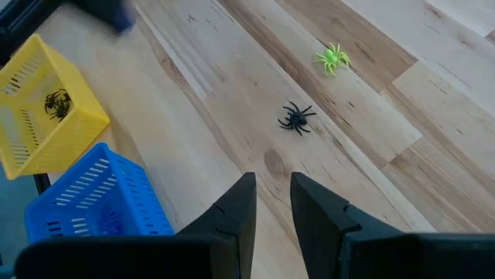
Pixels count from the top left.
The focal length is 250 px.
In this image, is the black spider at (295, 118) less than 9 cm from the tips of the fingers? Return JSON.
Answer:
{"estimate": false}
